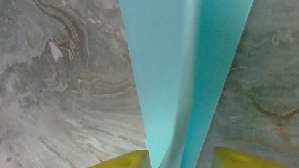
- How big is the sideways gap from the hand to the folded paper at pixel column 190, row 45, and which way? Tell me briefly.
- From here, 4 millimeters right.
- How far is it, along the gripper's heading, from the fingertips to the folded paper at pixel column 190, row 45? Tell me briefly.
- 33 millimeters in the pointing direction.
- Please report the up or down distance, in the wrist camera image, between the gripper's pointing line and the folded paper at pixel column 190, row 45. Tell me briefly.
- Shift 36 millimeters up to line up.
